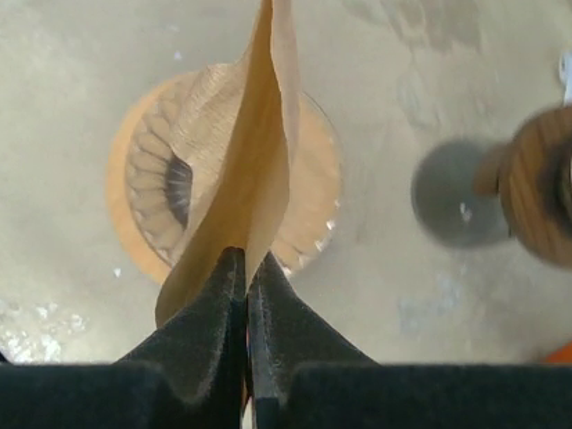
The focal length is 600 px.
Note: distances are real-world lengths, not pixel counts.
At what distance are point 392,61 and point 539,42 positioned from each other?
0.134 m

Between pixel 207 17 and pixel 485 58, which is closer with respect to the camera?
pixel 207 17

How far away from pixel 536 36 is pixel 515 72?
0.123 feet

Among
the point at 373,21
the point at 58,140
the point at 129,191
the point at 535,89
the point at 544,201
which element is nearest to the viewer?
the point at 129,191

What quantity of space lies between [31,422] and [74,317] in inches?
16.57

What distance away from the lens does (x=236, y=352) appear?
8.3cm

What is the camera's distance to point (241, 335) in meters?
0.099

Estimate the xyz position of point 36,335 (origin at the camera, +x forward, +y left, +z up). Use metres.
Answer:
(0.418, 0.177, -0.086)

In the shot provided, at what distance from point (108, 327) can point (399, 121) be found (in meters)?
0.273

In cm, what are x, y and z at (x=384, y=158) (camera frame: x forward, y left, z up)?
(47.9, -7.7, 4.4)

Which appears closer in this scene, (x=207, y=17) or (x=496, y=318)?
(x=207, y=17)

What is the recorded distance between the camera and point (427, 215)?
48.6 centimetres

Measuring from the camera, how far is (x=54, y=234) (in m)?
0.421

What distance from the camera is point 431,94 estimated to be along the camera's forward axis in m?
0.488

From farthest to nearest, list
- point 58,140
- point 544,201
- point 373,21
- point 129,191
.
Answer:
point 373,21 > point 58,140 > point 544,201 > point 129,191

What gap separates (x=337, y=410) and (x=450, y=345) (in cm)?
48.4

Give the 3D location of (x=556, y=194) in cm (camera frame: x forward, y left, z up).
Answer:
(34.6, -15.1, 1.2)

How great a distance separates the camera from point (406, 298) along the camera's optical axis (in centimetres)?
48.3

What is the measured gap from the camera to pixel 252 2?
1.491 ft

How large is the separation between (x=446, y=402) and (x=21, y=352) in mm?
438

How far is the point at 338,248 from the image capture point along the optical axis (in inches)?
18.49

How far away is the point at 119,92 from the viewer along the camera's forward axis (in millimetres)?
432

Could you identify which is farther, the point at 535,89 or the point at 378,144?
the point at 535,89
